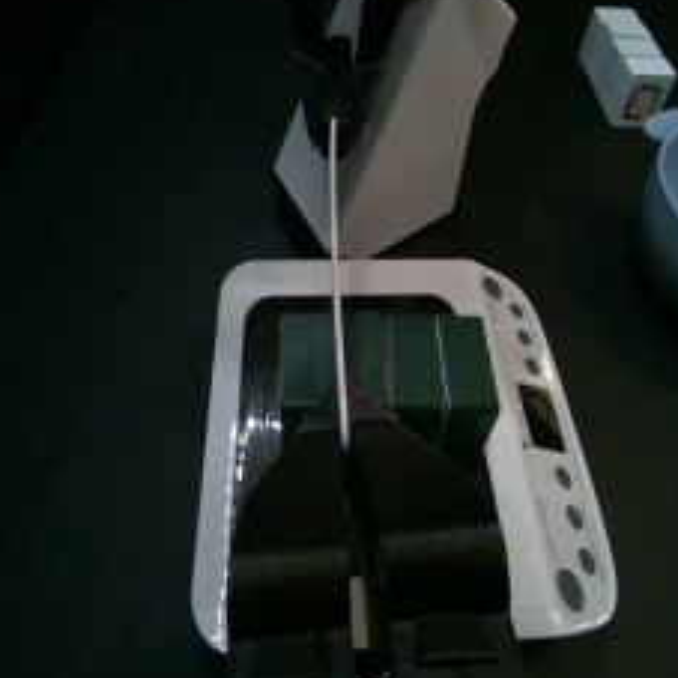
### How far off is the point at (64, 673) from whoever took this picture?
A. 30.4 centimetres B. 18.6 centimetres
B

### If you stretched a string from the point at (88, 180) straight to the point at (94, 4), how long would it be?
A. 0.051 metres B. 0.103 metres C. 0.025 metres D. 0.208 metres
D

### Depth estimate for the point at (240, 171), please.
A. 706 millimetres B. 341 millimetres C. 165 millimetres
B

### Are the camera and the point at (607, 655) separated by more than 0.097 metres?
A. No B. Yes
B

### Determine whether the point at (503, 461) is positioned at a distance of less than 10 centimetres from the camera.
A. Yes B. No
B

